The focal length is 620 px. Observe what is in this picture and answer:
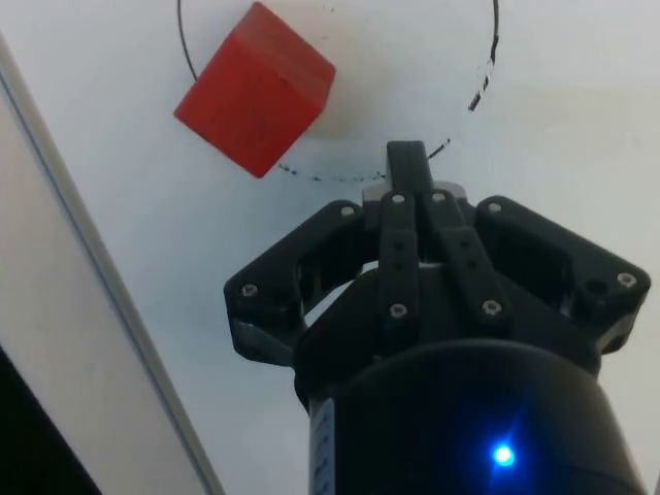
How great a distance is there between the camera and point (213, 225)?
1.222 ft

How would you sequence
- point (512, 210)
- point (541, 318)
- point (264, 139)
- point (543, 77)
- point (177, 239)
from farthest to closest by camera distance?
1. point (177, 239)
2. point (543, 77)
3. point (264, 139)
4. point (512, 210)
5. point (541, 318)

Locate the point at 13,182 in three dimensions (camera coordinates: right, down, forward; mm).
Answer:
(-187, -45, 372)

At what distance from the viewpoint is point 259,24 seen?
0.265m

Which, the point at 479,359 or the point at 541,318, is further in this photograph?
the point at 541,318

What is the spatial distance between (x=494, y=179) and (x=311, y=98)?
0.402ft

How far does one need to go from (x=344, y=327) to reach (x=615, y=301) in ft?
0.220

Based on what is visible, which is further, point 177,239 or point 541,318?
point 177,239

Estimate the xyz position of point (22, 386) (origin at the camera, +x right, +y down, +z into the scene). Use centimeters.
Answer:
(-25.1, 10.3, 51.2)

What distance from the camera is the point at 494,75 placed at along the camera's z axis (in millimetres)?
296

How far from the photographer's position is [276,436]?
1.637 ft

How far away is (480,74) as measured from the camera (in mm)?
296

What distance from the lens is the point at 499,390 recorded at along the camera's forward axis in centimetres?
11.4

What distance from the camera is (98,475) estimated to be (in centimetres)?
58.2

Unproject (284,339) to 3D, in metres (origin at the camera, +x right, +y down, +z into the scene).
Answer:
(-0.012, 0.021, 0.161)

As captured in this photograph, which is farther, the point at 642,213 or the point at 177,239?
the point at 177,239

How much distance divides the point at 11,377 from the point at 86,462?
0.375 feet

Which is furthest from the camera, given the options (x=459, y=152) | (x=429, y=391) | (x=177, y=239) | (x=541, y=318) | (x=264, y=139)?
(x=177, y=239)

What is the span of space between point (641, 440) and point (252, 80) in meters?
0.388

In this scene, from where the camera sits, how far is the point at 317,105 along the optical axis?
254 mm

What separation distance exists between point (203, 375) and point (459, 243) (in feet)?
1.108

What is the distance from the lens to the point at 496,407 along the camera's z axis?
0.362 ft

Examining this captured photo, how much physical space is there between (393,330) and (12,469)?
0.593m
